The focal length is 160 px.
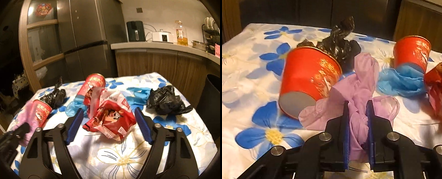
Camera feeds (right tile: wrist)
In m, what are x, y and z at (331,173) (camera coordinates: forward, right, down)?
(0.147, -0.004, 0.086)

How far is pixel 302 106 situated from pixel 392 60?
22.0 centimetres

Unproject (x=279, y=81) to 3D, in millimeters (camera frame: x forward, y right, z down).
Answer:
(242, -83, -11)

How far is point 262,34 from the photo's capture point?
14.76 inches

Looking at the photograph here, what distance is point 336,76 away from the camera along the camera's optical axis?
214 millimetres

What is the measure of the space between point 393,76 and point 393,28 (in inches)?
30.02

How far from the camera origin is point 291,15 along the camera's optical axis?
1.212 m

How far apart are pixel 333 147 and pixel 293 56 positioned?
0.158 meters

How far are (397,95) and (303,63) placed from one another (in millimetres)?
147

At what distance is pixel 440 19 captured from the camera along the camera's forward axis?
62.8cm

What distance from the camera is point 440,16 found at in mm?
619

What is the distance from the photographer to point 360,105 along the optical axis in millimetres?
114

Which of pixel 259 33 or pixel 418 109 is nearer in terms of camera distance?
pixel 418 109

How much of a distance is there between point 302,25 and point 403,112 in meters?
1.160

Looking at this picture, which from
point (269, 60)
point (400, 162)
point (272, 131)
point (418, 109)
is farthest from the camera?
point (269, 60)

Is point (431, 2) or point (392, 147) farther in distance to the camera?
point (431, 2)

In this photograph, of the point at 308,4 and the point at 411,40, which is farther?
the point at 308,4

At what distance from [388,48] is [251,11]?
39.91 inches

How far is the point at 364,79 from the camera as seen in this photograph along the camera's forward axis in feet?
0.410

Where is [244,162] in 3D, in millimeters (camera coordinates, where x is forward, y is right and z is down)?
(138, -96, 80)

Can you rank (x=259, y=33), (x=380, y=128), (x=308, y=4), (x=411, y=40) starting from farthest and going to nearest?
(x=308, y=4)
(x=259, y=33)
(x=411, y=40)
(x=380, y=128)

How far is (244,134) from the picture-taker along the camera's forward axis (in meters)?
0.163

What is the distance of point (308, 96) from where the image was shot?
162 mm
